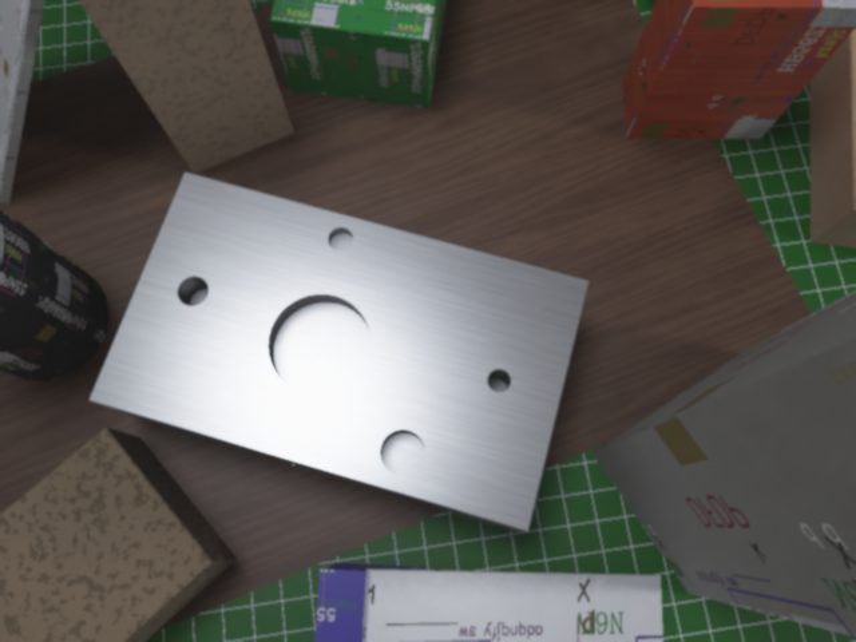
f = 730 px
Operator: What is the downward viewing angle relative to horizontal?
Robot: Roughly 74 degrees
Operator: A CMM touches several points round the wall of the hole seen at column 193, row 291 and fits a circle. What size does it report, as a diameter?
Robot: Roughly 0.6 inches
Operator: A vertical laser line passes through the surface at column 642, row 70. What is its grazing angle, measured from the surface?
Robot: Roughly 0 degrees
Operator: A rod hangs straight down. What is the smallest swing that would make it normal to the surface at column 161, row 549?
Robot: Roughly 0 degrees
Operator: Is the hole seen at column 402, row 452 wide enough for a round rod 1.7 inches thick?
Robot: No
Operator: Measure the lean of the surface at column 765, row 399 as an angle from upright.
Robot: Roughly 0 degrees
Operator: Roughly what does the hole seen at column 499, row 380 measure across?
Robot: Roughly 0.4 inches
